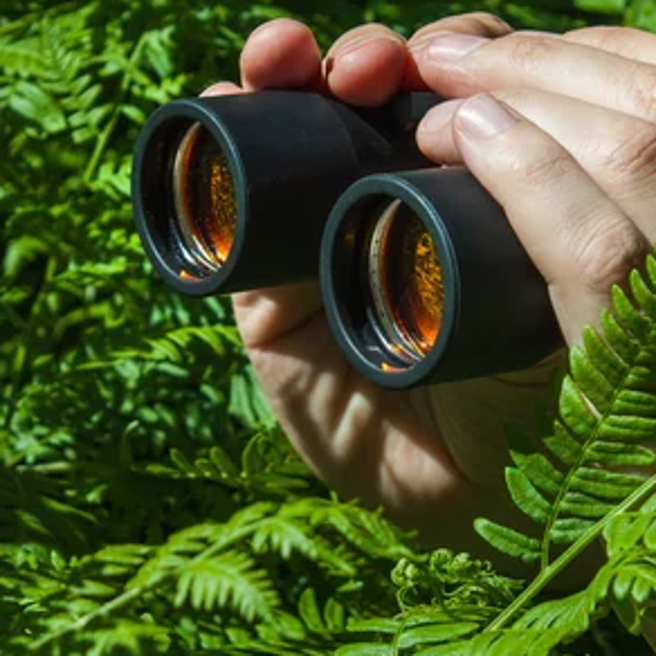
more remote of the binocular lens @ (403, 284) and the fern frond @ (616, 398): The binocular lens.
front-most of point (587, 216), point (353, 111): Point (587, 216).
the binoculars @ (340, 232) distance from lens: 0.594 metres.
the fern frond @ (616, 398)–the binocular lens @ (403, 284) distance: 0.096 metres.
